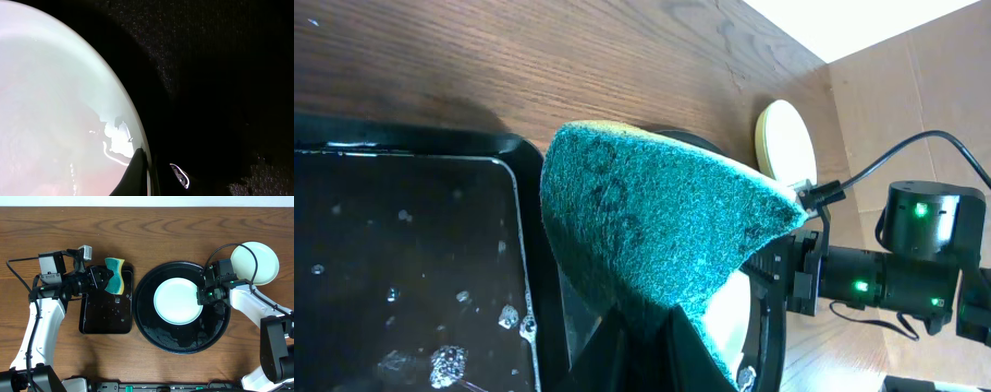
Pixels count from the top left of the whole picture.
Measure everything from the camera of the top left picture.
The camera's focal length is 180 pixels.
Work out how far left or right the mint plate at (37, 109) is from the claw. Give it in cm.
7.5 to the left
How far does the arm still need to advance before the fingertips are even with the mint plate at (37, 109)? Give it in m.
0.036
